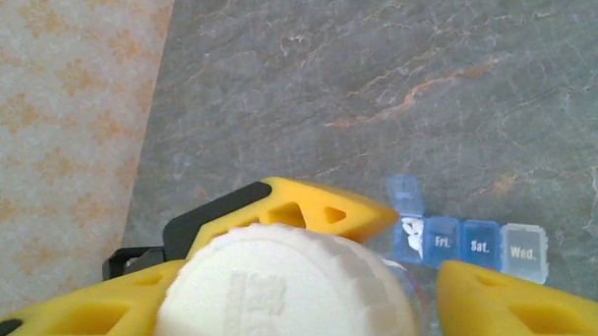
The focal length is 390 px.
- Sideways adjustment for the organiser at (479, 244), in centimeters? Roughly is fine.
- Approximately 12 cm to the right.
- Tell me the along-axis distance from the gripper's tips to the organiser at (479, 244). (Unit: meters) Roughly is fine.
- That'd be 0.15 m.
